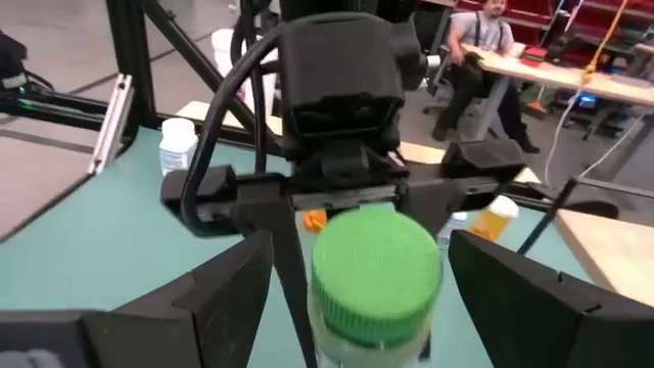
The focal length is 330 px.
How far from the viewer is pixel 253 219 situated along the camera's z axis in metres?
0.152

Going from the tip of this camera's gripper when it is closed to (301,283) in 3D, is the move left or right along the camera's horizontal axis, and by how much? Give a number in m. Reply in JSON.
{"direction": "left", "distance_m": 0.023}

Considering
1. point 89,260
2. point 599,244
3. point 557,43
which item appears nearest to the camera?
point 599,244

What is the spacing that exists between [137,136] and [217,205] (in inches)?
17.91

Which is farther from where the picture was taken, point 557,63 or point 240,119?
point 557,63

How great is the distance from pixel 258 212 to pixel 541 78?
7.757 feet

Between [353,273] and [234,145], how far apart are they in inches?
19.47

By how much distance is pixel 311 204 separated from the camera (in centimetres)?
17.6

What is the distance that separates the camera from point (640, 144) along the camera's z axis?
2.458 m

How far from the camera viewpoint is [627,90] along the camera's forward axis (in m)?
2.066

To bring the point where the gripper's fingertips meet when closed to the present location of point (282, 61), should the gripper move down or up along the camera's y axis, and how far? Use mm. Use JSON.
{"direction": "up", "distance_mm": 68}

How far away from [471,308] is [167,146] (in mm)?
430

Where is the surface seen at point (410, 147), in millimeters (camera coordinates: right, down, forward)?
(163, -76, 661)

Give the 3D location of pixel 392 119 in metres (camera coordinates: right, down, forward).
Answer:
(0.029, -0.030, 0.151)

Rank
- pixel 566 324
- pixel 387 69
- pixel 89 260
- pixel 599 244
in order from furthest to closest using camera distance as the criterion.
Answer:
pixel 89 260 > pixel 599 244 > pixel 387 69 > pixel 566 324

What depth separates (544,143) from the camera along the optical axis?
2.959 metres

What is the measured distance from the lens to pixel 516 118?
271.8 cm

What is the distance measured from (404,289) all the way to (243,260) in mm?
43

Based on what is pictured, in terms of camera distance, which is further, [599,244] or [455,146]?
[599,244]

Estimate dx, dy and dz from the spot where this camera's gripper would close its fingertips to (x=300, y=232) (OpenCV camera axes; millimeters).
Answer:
(-46, 42, 317)

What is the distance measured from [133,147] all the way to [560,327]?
0.569 meters

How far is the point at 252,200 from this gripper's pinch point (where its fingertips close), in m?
0.065

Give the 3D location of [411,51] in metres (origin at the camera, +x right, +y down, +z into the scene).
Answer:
(0.034, -0.056, 0.137)

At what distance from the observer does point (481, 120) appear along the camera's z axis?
2.545 metres

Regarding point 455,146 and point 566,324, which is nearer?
point 566,324

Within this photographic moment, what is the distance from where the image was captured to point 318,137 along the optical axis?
159mm

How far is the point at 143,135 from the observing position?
534 mm
